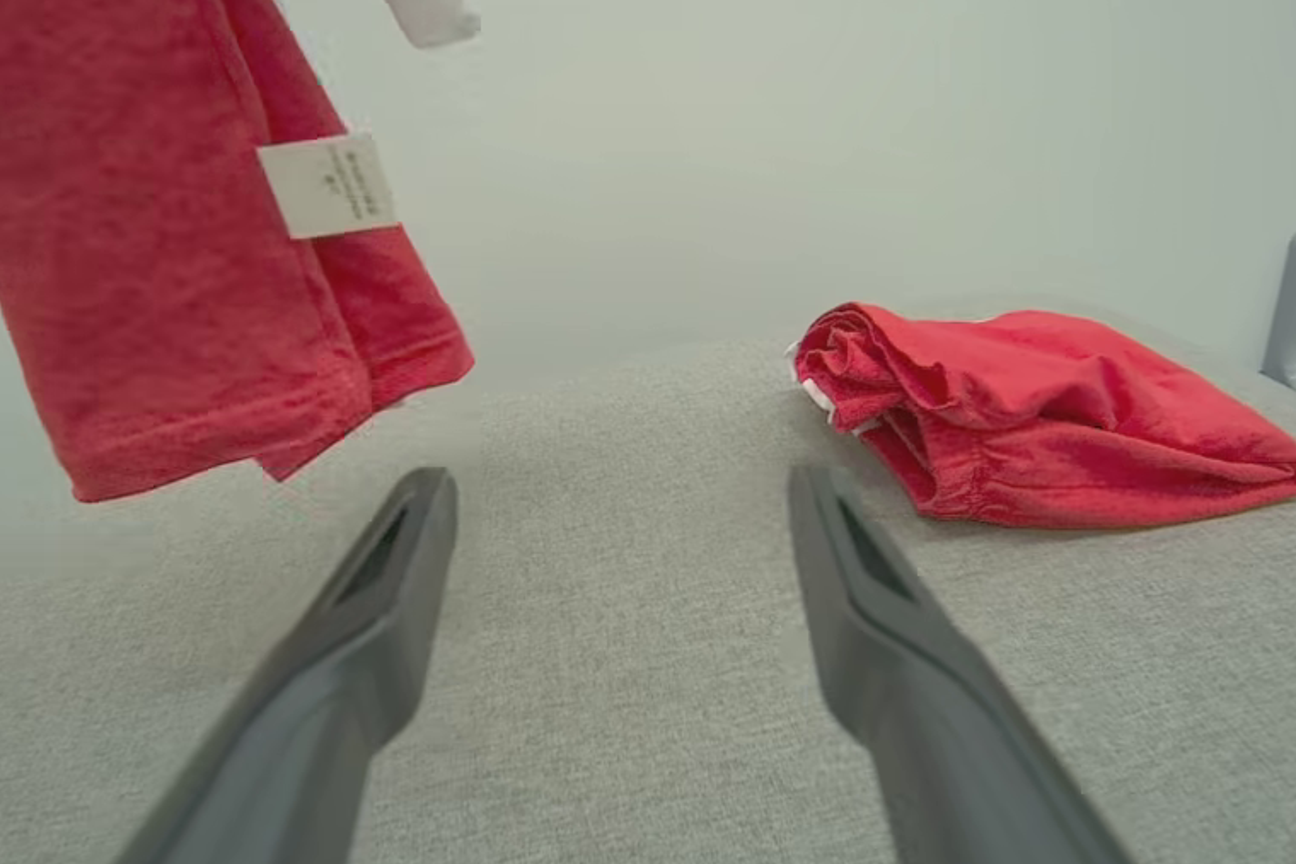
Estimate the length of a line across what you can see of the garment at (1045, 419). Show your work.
True span: about 16.6 cm
Opposite edges: (825, 409), (1280, 430)
Span in the image = sqrt((1280 - 825)^2 + (430 - 409)^2) = 455 px
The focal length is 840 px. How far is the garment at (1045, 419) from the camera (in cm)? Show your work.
Depth = focal length * true span / span in the image = 840 * 16.6 / 455 = 30.6 cm
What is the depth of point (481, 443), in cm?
43.7
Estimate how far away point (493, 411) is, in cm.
47.3
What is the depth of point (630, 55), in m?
0.711
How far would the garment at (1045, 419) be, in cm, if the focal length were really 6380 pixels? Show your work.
Depth = focal length * true span / span in the image = 6380 * 16.6 / 455 = 232.8 cm
